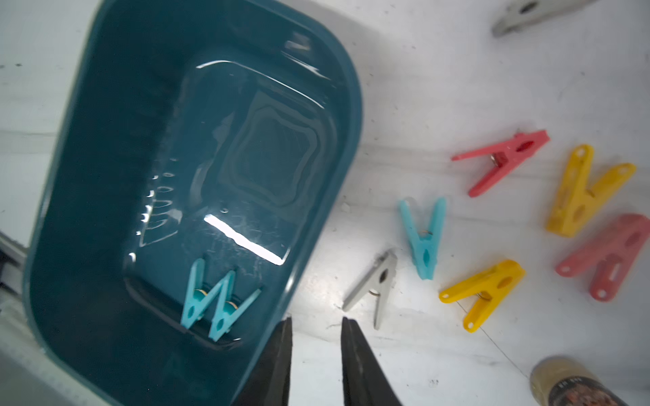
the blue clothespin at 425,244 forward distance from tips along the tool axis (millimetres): 71
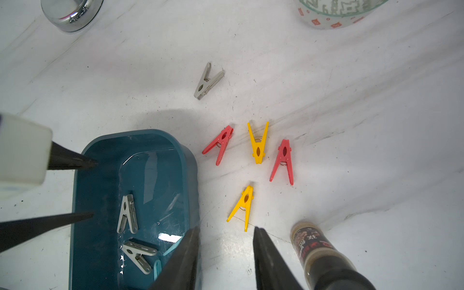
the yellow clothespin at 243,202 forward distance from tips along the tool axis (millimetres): 101
